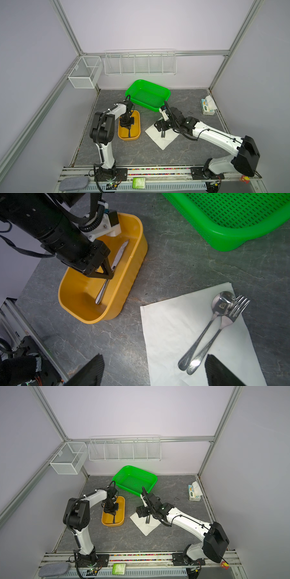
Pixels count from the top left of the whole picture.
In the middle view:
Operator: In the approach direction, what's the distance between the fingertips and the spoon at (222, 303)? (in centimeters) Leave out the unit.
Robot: 12.9
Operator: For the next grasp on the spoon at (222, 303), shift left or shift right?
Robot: right
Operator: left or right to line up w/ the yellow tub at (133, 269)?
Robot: left
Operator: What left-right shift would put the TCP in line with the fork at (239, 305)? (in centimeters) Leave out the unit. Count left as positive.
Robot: -16.2
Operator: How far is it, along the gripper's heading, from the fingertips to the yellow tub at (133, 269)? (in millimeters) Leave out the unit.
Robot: 201
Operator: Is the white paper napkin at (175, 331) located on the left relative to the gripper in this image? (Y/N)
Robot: N
